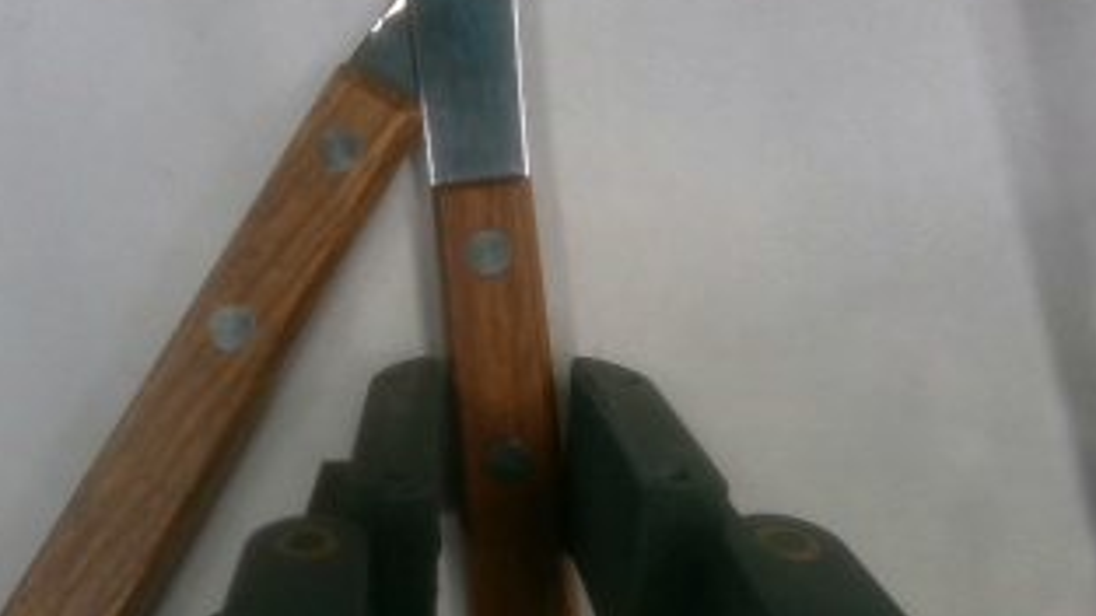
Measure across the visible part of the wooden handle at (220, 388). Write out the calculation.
Real size ≈ 1.5 cm
Endpoints: (161, 351), (256, 410)
Size in the image = sqrt((256 - 161)^2 + (410 - 351)^2) = 112 px
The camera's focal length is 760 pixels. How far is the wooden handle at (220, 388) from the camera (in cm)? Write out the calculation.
Depth = focal length * real size / size in the image = 760 * 1.5 / 112 = 10.2 cm
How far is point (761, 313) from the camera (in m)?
0.112
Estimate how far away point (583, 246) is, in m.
0.111
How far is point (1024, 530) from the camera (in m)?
0.115
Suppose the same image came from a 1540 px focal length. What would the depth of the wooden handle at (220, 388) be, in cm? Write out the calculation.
Depth = focal length * real size / size in the image = 1540 * 1.5 / 112 = 20.6 cm
